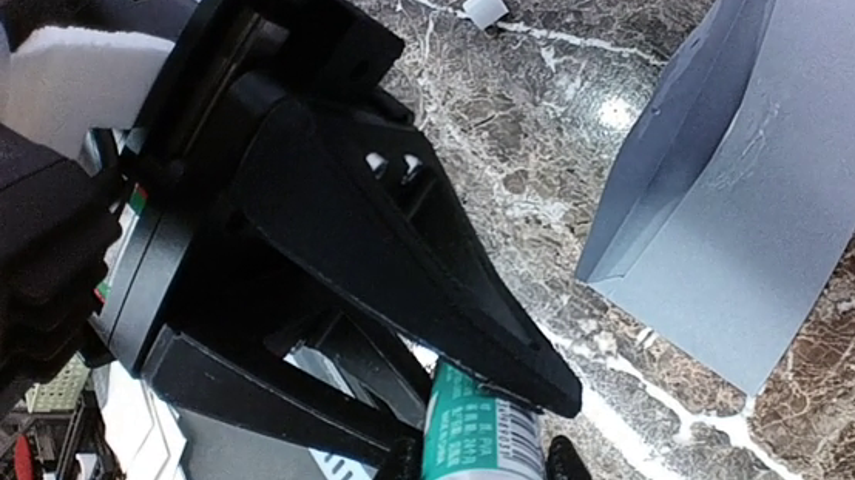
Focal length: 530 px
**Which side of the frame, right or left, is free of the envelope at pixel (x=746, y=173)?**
left

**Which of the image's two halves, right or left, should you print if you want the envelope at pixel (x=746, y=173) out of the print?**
left

